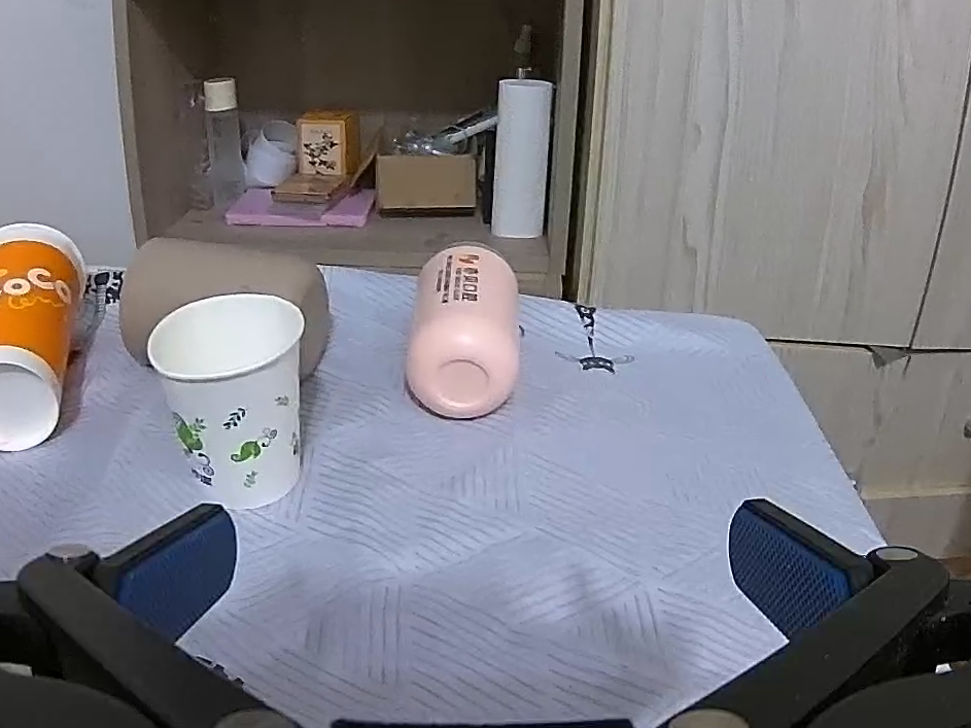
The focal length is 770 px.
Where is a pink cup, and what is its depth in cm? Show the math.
Pixel: (463, 333)
Edges: (410, 329), (520, 334)
Span in pixels = sqrt((520 - 410)^2 + (334 - 329)^2) = 110 px
Physical span ≈ 5.7 cm
Distance = focal length * physical span / span in pixels = 770 * 5.7 / 110 = 39.9 cm
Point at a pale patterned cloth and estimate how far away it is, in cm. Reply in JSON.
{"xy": [542, 499], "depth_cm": 34.8}
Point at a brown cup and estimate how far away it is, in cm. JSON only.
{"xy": [218, 267], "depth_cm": 39.3}
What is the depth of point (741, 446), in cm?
39.2
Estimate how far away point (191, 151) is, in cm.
90.8
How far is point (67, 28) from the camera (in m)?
1.04
